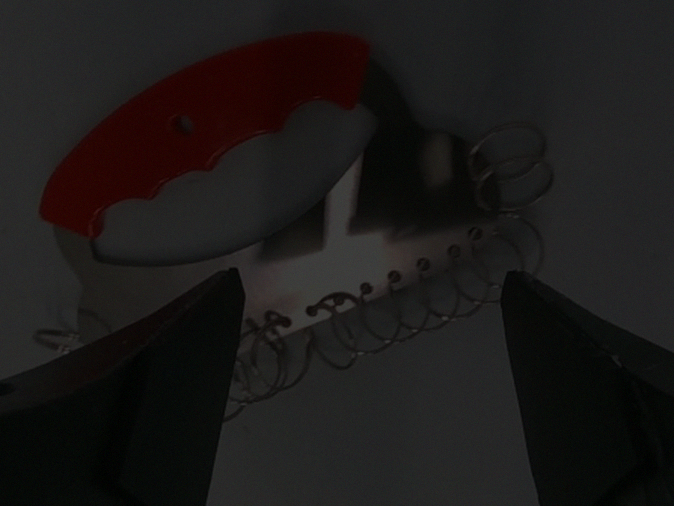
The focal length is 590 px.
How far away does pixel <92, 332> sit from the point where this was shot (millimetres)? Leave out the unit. 214
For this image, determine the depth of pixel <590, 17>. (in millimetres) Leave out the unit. 150
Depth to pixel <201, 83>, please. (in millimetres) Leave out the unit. 170
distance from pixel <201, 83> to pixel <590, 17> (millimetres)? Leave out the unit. 110
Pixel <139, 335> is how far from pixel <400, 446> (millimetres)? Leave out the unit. 136
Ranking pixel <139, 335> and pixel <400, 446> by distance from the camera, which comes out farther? pixel <400, 446>
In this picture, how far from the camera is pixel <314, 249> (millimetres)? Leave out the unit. 188
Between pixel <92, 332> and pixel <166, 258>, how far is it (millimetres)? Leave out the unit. 43
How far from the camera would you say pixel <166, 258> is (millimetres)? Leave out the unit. 198
